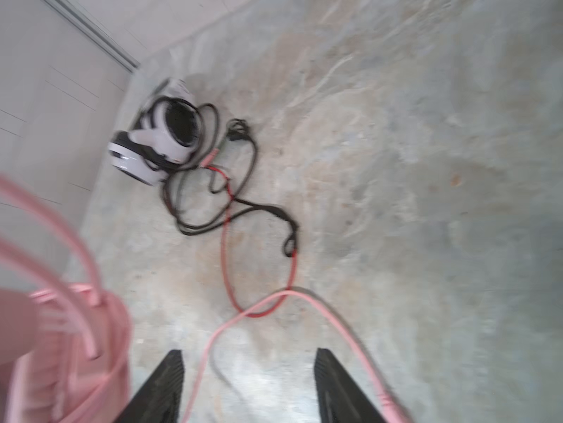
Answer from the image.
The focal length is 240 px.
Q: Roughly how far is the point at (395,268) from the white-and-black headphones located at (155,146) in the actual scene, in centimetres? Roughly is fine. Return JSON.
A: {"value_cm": 34}
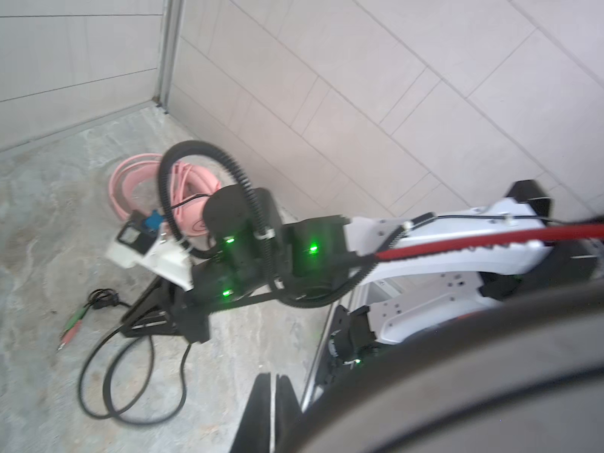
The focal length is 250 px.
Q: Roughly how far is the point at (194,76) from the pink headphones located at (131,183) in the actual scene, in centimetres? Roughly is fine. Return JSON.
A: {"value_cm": 37}
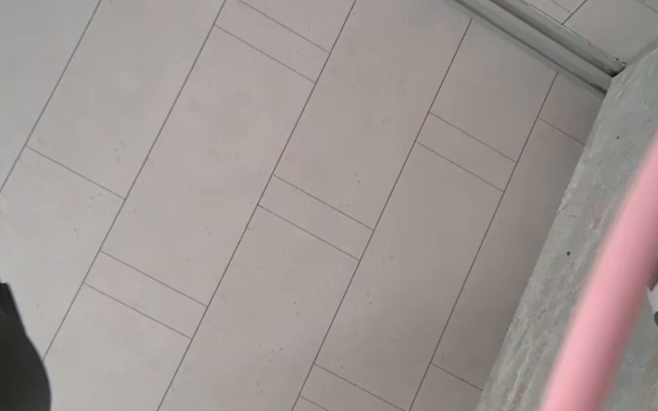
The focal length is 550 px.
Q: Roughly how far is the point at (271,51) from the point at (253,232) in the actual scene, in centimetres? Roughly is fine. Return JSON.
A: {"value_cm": 20}
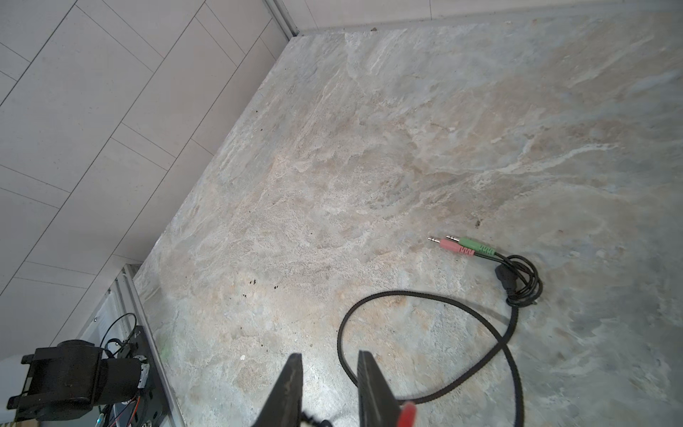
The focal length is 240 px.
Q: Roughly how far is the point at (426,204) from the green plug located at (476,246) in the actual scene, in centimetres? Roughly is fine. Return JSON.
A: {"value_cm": 7}
